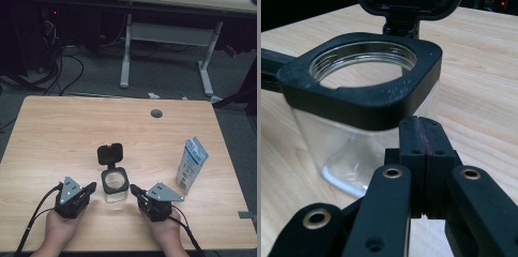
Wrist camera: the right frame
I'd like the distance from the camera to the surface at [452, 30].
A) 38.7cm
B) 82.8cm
A
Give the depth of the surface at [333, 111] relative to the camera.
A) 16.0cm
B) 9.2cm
B
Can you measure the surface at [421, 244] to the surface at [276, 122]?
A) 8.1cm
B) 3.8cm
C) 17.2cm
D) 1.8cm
C
